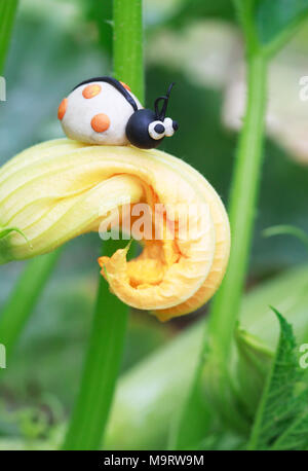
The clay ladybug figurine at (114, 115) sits 0.35 meters from the camera.
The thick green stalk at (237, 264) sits 0.48 meters from the camera.
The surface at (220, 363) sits 0.45 meters from the camera.
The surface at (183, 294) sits 0.35 meters from the camera.
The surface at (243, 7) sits 0.52 meters from the camera.
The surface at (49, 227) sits 0.35 meters from the camera.
